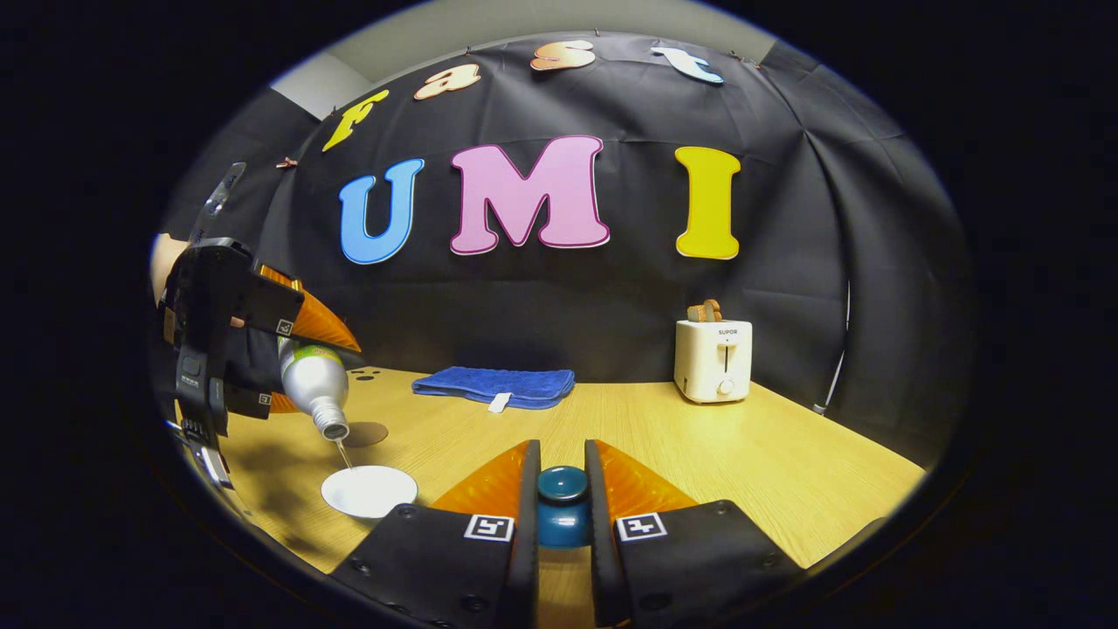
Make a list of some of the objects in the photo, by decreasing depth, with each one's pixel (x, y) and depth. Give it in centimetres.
1. blue letter: [362, 248]; 62.6 cm
2. pink letter: [562, 175]; 55.5 cm
3. blue towel: [529, 390]; 55.2 cm
4. yellow letter: [707, 234]; 54.2 cm
5. white toaster: [713, 362]; 42.7 cm

